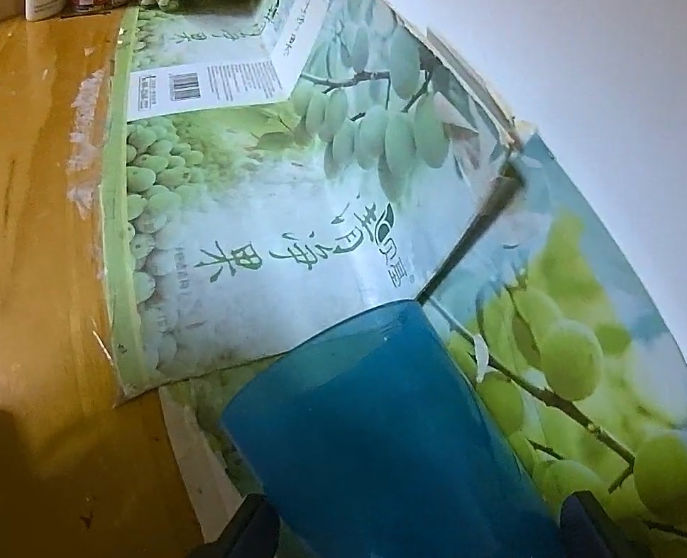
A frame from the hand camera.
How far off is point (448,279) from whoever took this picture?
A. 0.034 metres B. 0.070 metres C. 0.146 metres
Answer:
C.
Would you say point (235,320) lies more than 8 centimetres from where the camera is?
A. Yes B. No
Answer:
A.
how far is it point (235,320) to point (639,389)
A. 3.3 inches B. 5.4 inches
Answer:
B.
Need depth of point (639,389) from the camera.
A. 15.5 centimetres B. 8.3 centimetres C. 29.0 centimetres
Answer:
B.
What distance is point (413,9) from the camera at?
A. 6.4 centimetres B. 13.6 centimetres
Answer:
B.
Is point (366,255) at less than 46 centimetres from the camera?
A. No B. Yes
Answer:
B.
